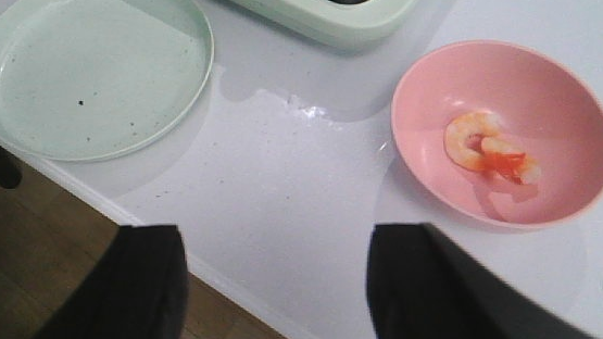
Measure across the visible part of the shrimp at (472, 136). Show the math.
Physical size: about 4.2 cm
Edges: (472, 112), (472, 170)
Size in pixels = 170 - 112 = 58 px
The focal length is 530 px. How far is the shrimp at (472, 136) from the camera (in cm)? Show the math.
Distance from the camera = focal length * physical size / size in pixels = 530 * 4.2 / 58 = 38.4 cm
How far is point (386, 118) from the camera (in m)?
0.407
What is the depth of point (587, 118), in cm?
34.6
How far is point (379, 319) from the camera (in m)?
0.103
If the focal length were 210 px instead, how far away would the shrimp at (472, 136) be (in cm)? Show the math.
Distance from the camera = focal length * physical size / size in pixels = 210 * 4.2 / 58 = 15.2 cm
